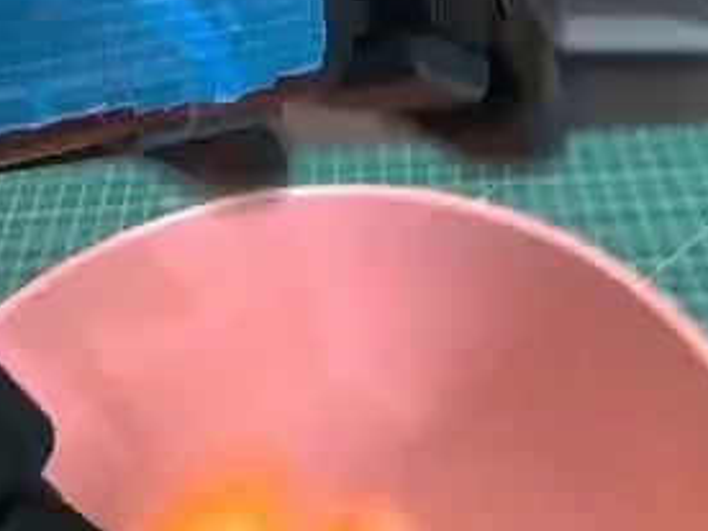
The distance between the lens and pixel x=406, y=178 is 41.1 centimetres.
The camera is separated from the bowl near x=693, y=450 by 22.5 centimetres.
Looking at pixel x=278, y=252 and pixel x=699, y=198, the one further back is pixel x=699, y=198.
The camera is separated from pixel x=209, y=260 by 27.8 centimetres.
Measured point to point, pixel x=209, y=260 and pixel x=699, y=198 are 20.5 centimetres apart.
Pixel x=491, y=450 sits 28.6 centimetres from the camera.
A string stretched from pixel x=491, y=450 to the bowl near x=693, y=450 would measure 7.2 centimetres.
